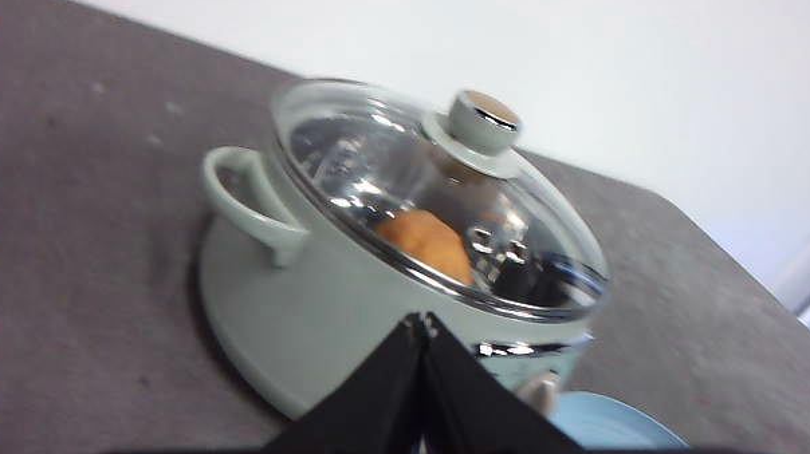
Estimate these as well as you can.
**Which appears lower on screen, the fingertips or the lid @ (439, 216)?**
The fingertips.

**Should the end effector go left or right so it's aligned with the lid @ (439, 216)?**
Right.

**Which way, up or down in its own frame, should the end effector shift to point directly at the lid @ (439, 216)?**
Down.

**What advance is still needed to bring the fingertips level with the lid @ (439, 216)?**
265 mm.

